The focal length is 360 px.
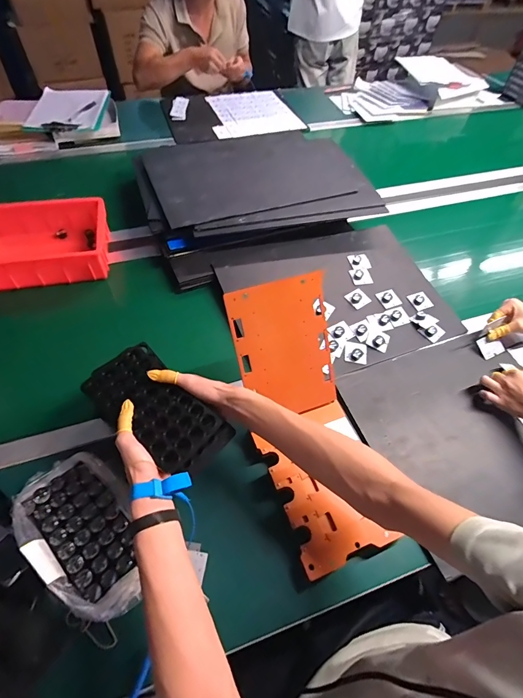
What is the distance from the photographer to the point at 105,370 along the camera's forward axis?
549 millimetres

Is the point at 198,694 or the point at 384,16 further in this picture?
the point at 384,16

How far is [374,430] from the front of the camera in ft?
2.151

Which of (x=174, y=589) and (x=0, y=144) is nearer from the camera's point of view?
(x=174, y=589)

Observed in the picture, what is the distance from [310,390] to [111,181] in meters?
1.073

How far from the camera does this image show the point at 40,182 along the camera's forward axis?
1.161m

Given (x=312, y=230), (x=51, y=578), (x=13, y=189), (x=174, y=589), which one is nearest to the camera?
(x=174, y=589)

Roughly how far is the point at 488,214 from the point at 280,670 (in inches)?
51.31

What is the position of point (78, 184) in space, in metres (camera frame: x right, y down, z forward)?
(-0.618, -0.554, 1.210)

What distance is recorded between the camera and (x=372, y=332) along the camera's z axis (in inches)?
29.89

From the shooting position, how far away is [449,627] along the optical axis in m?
0.601

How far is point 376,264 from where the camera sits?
2.821ft

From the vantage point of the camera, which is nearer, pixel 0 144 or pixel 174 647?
pixel 174 647

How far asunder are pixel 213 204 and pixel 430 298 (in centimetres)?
55.7

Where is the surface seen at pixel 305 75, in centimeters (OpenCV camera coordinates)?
(22.7, -141.6, 185.5)

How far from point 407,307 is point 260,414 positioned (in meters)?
0.474

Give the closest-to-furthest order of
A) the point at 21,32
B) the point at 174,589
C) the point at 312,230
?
the point at 174,589 < the point at 312,230 < the point at 21,32

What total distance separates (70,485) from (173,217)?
58.2cm

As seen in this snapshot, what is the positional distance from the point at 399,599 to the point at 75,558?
531 millimetres

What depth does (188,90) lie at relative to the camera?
1595 mm

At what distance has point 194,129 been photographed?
1206mm

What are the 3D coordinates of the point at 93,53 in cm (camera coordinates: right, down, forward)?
(-92.7, -162.9, 198.0)

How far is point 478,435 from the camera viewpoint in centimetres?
62.4
